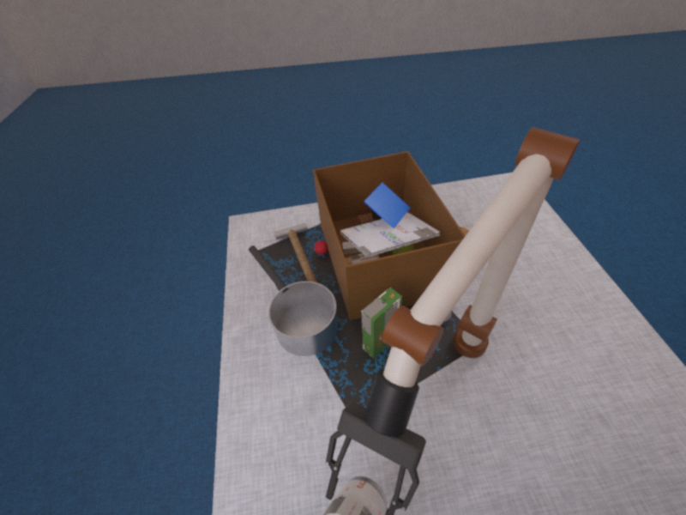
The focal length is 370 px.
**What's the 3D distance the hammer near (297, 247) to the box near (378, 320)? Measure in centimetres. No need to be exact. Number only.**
45

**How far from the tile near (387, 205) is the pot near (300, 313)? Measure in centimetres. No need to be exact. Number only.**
38

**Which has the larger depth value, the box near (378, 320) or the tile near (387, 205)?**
tile

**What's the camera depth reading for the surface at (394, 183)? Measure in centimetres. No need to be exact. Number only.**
122

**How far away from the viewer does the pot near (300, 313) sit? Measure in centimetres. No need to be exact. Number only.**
103

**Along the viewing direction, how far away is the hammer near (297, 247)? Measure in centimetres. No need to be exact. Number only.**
117

